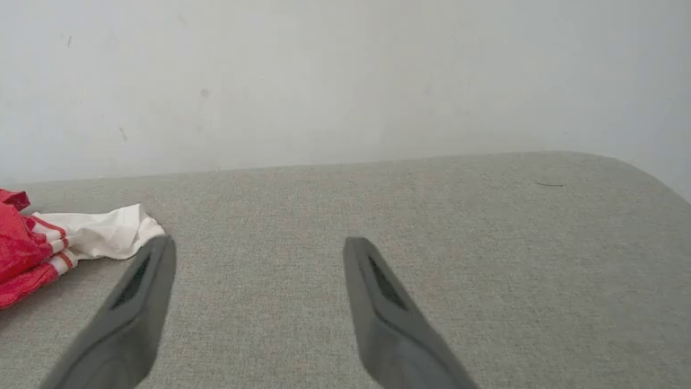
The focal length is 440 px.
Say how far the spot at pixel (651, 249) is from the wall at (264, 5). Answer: 38.5 cm
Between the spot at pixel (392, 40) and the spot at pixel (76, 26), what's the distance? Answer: 34.6 cm
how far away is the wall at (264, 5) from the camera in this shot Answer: 44.7 cm
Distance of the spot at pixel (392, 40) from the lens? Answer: 47.9 cm
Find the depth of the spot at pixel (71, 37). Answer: 44.9 cm
